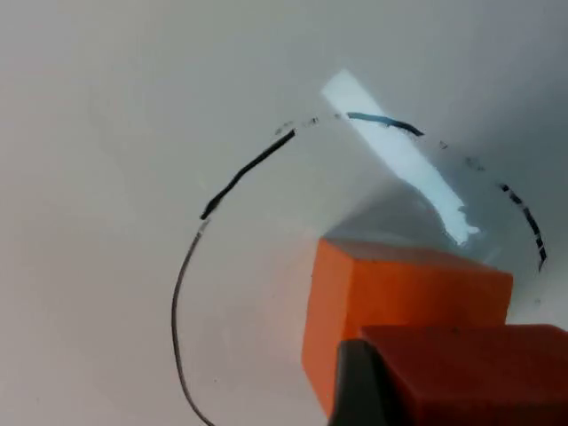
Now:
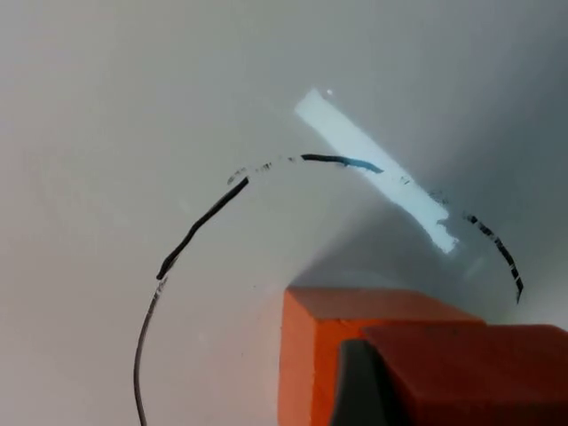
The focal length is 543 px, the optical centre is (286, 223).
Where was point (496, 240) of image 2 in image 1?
[525, 209]
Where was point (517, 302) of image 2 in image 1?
[539, 270]
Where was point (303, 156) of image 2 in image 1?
[348, 114]
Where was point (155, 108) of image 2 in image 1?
[212, 55]
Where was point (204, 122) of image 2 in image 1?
[257, 72]
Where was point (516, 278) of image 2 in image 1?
[539, 247]
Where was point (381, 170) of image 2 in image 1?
[421, 133]
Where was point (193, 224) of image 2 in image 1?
[239, 171]
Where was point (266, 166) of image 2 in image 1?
[313, 120]
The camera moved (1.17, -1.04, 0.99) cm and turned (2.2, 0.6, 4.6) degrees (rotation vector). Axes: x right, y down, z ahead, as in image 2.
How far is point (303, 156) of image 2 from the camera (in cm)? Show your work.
In image 1: (348, 114)
Lens distortion: small
Corrected for the turn = (348, 114) rotated by (-2.2, -0.6, -4.6) degrees = (334, 131)
Parallax in x = 334 - 303 = 31 px
Pixels from centre = 334 - 286 = 48 px
Depth = (focal length × move right - pixels from centre × move ahead) / parallax = (543 × 1.17 - 48 × 0.99) / 31 = (635.31 - 47.52) / 31 = 587.79 / 31 = 19.0 cm
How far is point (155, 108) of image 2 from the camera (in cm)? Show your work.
In image 1: (212, 55)
Lens distortion: small
Corrected for the turn = (212, 55) rotated by (-2.2, -0.6, -4.6) degrees = (195, 84)
Parallax in x = 195 - 155 = 40 px
Pixels from centre = 195 - 286 = -91 px
Depth = (focal length × move right - pixels from centre × move ahead) / parallax = (543 × 1.17 - (-91) × 0.99) / 40 = (635.31 - (-90.09)) / 40 = 725.4 / 40 = 18.1 cm
